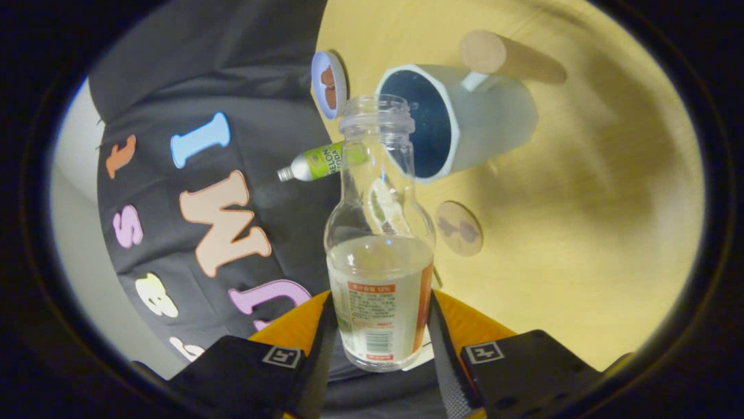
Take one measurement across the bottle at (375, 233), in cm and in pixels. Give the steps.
Physical size ~ 5.4 cm
Edges: (325, 233), (434, 233)
Apparent size = 434 - 325 = 109 px
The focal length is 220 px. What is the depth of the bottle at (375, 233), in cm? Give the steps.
Distance = focal length * physical size / apparent size = 220 * 5.4 / 109 = 10.9 cm
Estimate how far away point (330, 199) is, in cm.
74.6
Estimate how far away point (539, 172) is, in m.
0.165
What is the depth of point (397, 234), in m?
0.101
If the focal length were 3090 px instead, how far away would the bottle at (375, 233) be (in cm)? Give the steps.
Distance = focal length * physical size / apparent size = 3090 * 5.4 / 109 = 153.1 cm
